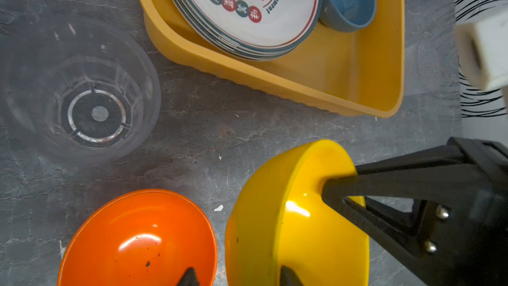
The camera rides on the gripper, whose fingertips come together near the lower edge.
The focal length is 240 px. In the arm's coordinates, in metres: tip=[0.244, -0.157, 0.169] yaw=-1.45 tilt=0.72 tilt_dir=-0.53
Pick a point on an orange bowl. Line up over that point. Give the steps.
Orange bowl: at (147, 236)
Going straight down, the gripper lands at: (237, 279)
Gap right in the picture ≈ -0.013 m
Gap up in the picture ≈ -0.022 m (measured in the arm's xy plane; from this camera angle, the point appears above the landing spot)
Picture right, in the arm's axes = (cos(yaw), sin(yaw)) = (cos(-1.45), sin(-1.45)) = (0.121, -0.993)
Picture up, in the arm's axes = (-sin(yaw), cos(yaw)) = (0.993, 0.121)
Move = gap right × picture right + gap up × picture up = -0.013 × (0.121, -0.993) + (-0.022) × (0.993, 0.121) = (-0.023, 0.010) m
Goal = tip + move = (0.244, -0.157) + (-0.023, 0.010) = (0.221, -0.147) m
Distance to move = √((-0.023)² + 0.010²) = 0.025 m
Lined up already (within 0.02 m)? 0.025 ≥ 0.02, so no
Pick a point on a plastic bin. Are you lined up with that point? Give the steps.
Plastic bin: at (341, 74)
Going straight down, the gripper lands at: (237, 279)
Gap right in the picture ≈ 0.270 m
Gap up in the picture ≈ 0.177 m
Picture right, in the arm's axes = (cos(yaw), sin(yaw)) = (cos(-1.45), sin(-1.45)) = (0.121, -0.993)
Picture up, in the arm's axes = (-sin(yaw), cos(yaw)) = (0.993, 0.121)
Move = gap right × picture right + gap up × picture up = 0.270 × (0.121, -0.993) + 0.177 × (0.993, 0.121) = (0.208, -0.247) m
Goal = tip + move = (0.244, -0.157) + (0.208, -0.247) = (0.452, -0.404) m
Distance to move = √(0.208² + (-0.247)²) = 0.323 m
Lined up (within 0.02 m)? 0.323 ≥ 0.02, so no
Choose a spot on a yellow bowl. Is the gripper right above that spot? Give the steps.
Yellow bowl: at (332, 261)
Going straight down, the gripper lands at: (237, 279)
Gap right in the picture ≈ 0.090 m
Gap up in the picture ≈ -0.019 m (measured in the arm's xy plane; from this camera angle, the point appears above the landing spot)
Picture right, in the arm's axes = (cos(yaw), sin(yaw)) = (cos(-1.45), sin(-1.45)) = (0.121, -0.993)
Picture up, in the arm's axes = (-sin(yaw), cos(yaw)) = (0.993, 0.121)
Move = gap right × picture right + gap up × picture up = 0.090 × (0.121, -0.993) + (-0.019) × (0.993, 0.121) = (-0.008, -0.092) m
Goal = tip + move = (0.244, -0.157) + (-0.008, -0.092) = (0.236, -0.249) m
Distance to move = √((-0.008)² + (-0.092)²) = 0.092 m
Lined up (within 0.02 m)? 0.092 ≥ 0.02, so no
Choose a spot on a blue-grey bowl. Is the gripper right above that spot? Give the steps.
Blue-grey bowl: at (348, 8)
Going straight down, the gripper lands at: (237, 279)
Gap right in the picture ≈ 0.270 m
Gap up in the picture ≈ 0.268 m
Picture right, in the arm's axes = (cos(yaw), sin(yaw)) = (cos(-1.45), sin(-1.45)) = (0.121, -0.993)
Picture up, in the arm's axes = (-sin(yaw), cos(yaw)) = (0.993, 0.121)
Move = gap right × picture right + gap up × picture up = 0.270 × (0.121, -0.993) + 0.268 × (0.993, 0.121) = (0.299, -0.236) m
Goal = tip + move = (0.244, -0.157) + (0.299, -0.236) = (0.543, -0.393) m
Distance to move = √(0.299² + (-0.236)²) = 0.381 m
Lined up (within 0.02 m)? 0.381 ≥ 0.02, so no
